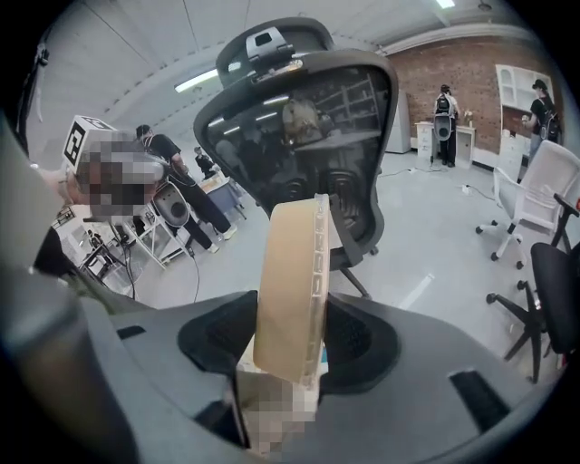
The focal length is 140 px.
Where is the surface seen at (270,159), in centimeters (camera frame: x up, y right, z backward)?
(19.2, -5.6, -36.6)

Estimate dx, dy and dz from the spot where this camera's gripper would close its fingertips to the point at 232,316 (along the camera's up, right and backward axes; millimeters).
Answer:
(4, -24, 43)

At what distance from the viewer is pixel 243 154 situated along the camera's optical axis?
0.343 meters

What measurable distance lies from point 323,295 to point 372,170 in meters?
0.425

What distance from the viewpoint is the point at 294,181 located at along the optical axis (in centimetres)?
42.6

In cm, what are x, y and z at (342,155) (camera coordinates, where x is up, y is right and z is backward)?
(20.8, 15.2, -35.8)

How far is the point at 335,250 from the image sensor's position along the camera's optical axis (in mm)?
509

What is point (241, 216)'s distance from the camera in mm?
2391

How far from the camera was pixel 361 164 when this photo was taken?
37.3 cm

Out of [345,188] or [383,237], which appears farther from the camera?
[383,237]

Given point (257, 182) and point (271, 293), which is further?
point (257, 182)

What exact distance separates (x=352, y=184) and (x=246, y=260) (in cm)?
138.4

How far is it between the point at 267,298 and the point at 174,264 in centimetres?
279.2

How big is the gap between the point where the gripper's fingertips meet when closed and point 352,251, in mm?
449

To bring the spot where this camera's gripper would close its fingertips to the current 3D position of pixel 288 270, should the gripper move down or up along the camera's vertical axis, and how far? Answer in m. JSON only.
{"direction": "up", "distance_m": 0.023}

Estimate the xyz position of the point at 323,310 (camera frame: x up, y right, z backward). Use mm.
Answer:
(-51, 20, -75)

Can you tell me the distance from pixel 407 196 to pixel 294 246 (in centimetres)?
190.6

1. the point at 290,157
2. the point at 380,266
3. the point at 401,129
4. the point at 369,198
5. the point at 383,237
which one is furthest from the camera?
the point at 401,129

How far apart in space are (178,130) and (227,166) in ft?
18.461

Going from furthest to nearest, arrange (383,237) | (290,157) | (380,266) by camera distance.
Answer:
(383,237) → (380,266) → (290,157)

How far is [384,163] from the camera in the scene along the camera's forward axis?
2.284 m

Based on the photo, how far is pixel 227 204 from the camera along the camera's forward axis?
1884mm

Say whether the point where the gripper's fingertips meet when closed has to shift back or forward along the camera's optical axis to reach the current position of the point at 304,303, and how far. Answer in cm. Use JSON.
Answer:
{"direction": "back", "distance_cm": 2.6}

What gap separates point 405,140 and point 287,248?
13.665ft

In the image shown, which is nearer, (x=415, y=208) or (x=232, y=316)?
(x=232, y=316)

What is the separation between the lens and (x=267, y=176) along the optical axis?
40.9 centimetres

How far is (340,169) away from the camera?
39.0 centimetres
